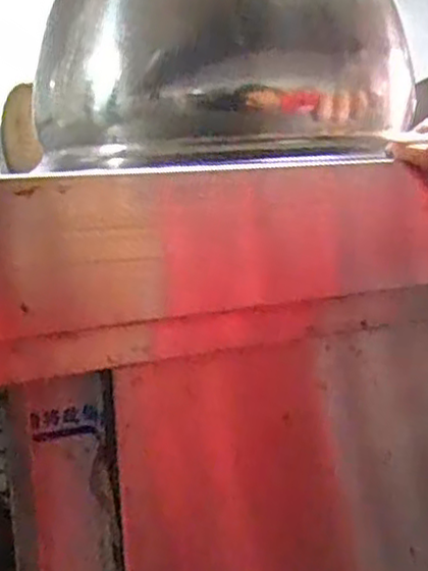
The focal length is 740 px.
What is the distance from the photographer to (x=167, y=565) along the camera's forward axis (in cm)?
91.8

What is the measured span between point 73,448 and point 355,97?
23.1 centimetres

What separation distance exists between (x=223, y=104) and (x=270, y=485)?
650 millimetres

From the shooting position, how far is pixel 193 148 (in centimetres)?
35.9

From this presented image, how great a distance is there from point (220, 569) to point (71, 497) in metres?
0.624

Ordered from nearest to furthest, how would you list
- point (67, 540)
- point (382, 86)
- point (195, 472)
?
point (67, 540), point (382, 86), point (195, 472)

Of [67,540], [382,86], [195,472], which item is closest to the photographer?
[67,540]

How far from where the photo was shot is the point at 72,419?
14.06 inches

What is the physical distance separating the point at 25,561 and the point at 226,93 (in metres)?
0.247

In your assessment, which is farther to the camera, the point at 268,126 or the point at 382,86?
the point at 382,86

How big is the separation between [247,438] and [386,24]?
1.911 feet

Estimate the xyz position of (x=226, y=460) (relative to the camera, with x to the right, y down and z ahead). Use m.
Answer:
(0.016, 0.217, 0.919)

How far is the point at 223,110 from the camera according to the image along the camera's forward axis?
379 mm

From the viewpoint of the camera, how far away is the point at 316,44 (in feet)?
1.349

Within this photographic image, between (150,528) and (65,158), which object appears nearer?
(65,158)

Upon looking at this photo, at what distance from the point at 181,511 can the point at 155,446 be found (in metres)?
0.093

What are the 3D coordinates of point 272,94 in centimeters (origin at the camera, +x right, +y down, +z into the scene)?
(3.0, -9.8, 37.9)

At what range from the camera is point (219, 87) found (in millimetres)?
379

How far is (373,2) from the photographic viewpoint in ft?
1.411

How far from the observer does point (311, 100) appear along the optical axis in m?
0.382

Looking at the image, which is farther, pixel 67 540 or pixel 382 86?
pixel 382 86

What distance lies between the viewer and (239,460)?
916 millimetres

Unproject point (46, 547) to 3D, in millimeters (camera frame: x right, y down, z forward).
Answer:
(-83, 130, 368)
